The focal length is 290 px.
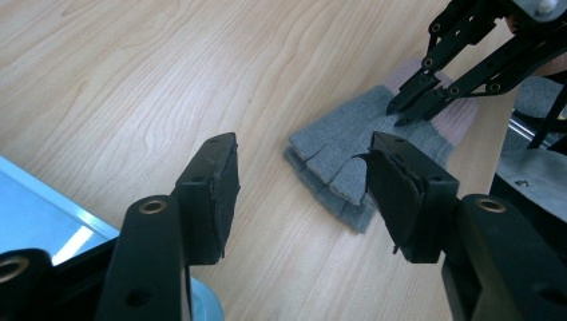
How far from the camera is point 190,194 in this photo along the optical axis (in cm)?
7.8

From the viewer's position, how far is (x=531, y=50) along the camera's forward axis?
16.6 cm

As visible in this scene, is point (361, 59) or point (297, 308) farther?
point (361, 59)

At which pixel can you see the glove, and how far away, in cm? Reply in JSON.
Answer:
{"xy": [348, 143], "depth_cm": 24.1}

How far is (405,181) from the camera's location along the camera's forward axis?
8.4 cm

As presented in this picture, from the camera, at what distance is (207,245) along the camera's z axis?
82 mm

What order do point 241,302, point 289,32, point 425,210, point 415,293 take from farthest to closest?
point 289,32, point 415,293, point 241,302, point 425,210

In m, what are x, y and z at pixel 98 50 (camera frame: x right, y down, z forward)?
(-0.162, -0.097, 0.252)

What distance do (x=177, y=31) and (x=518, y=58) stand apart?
0.878ft

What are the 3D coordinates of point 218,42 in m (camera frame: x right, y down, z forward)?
(-0.062, -0.114, 0.277)

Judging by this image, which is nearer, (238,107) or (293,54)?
(238,107)

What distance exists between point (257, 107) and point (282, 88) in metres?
0.03

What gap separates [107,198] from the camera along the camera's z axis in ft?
0.69

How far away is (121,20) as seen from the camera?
0.27 meters

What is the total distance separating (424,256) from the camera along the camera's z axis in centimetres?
8.4

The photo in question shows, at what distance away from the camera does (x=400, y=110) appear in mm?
230

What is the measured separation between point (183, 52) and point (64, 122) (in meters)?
0.11

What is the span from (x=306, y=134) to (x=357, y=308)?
0.457 feet
